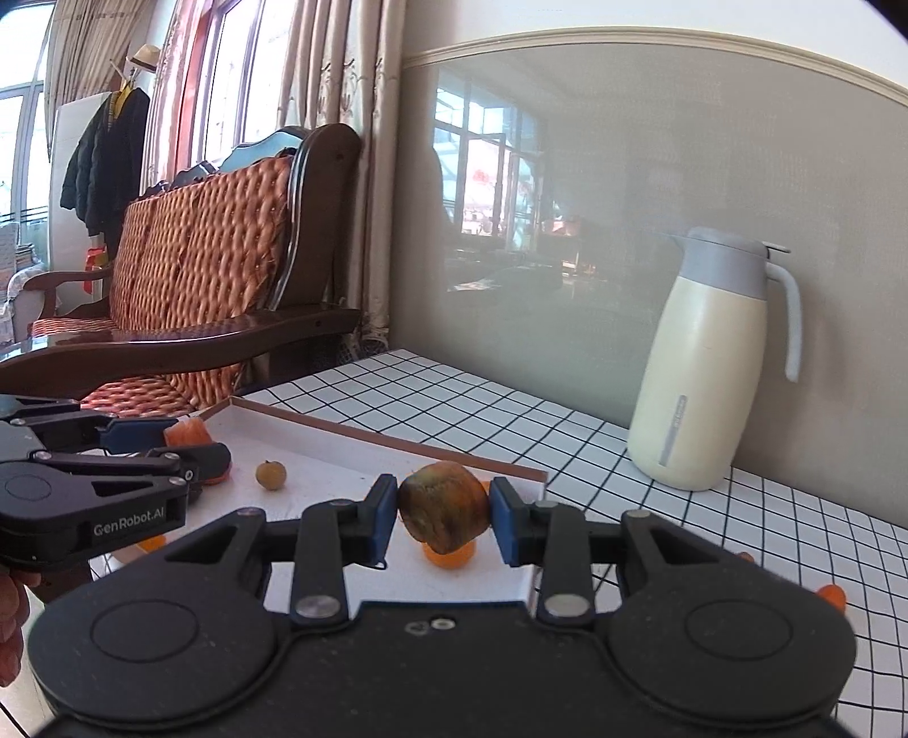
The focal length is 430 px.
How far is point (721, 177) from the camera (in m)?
0.405
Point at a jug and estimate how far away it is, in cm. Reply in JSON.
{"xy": [704, 369], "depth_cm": 36.3}
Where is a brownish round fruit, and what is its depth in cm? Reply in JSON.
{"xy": [444, 504], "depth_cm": 12.6}
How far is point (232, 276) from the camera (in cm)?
72.0
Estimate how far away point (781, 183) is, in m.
0.354
